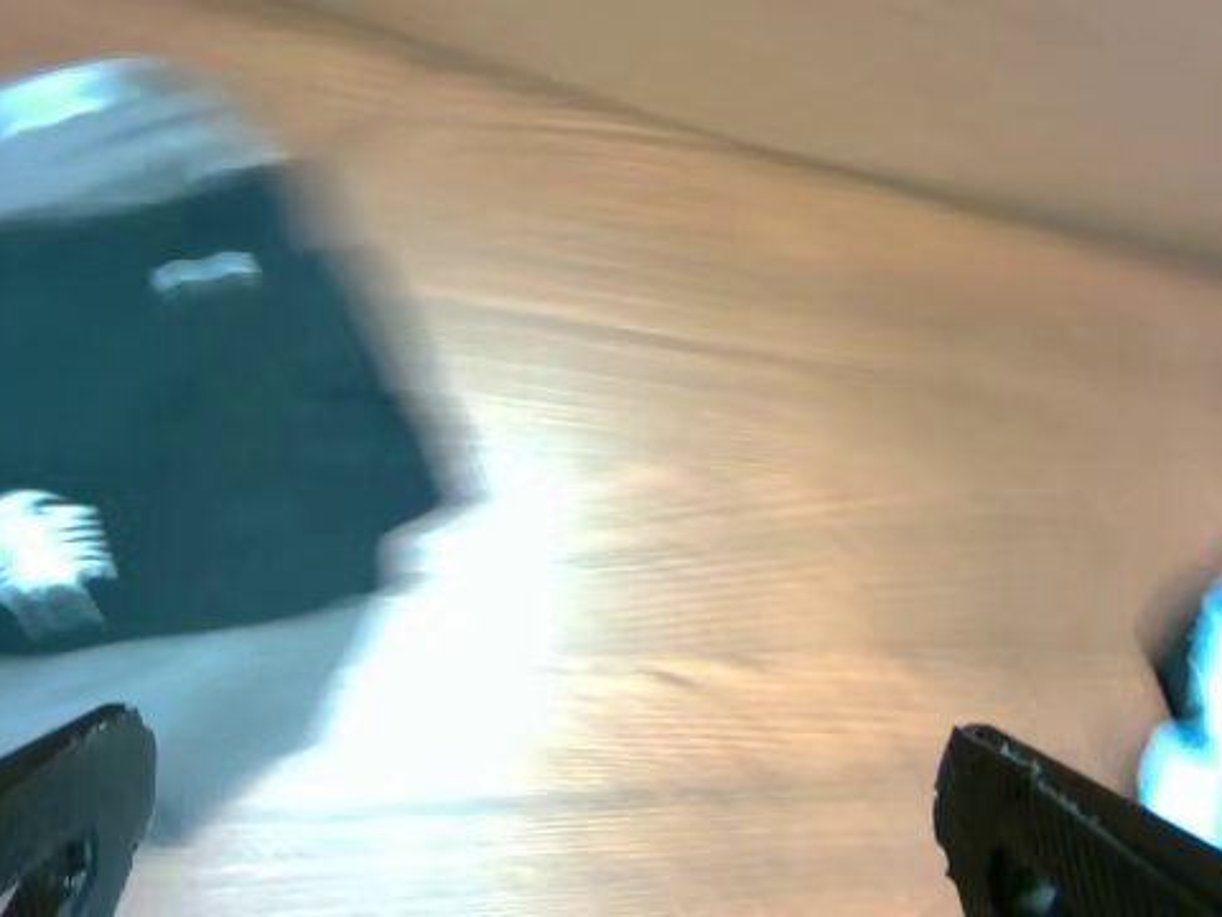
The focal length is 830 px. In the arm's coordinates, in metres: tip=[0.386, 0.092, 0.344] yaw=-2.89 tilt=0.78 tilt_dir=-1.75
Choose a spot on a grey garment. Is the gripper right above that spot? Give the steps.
Grey garment: at (227, 689)
Going straight down, the gripper lands at: (283, 681)
Gap right in the image ≈ -0.025 m
Gap up in the image ≈ -0.003 m
Image right, in the arm's axes = (cos(yaw), sin(yaw)) = (cos(-2.89), sin(-2.89)) = (-0.969, -0.249)
Image up, in the arm's axes = (-sin(yaw), cos(yaw)) = (0.249, -0.969)
Move = gap right * image right + gap up * image up = -0.025 * (-0.969, -0.249) + (-0.003) * (0.249, -0.969) = (0.023, 0.009) m
Target = tip + move = (0.386, 0.092) + (0.023, 0.009) = (0.409, 0.101) m
Length of the move = sqrt(0.023^2 + 0.009^2) = 0.025 m
Lined up (within 0.02 m)? 0.025 >= 0.02, so no
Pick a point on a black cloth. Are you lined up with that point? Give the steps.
Black cloth: at (194, 408)
Going straight down, the gripper lands at: (283, 681)
Gap right in the image ≈ -0.047 m
Gap up in the image ≈ 0.099 m
Image right, in the arm's axes = (cos(yaw), sin(yaw)) = (cos(-2.89), sin(-2.89)) = (-0.969, -0.249)
Image up, in the arm's axes = (-sin(yaw), cos(yaw)) = (0.249, -0.969)
Move = gap right * image right + gap up * image up = -0.047 * (-0.969, -0.249) + 0.099 * (0.249, -0.969) = (0.070, -0.084) m
Target = tip + move = (0.386, 0.092) + (0.070, -0.084) = (0.456, 0.008) m
Length of the move = sqrt(0.070^2 + (-0.084)^2) = 0.109 m
Lined up (within 0.02 m)? 0.109 >= 0.02, so no
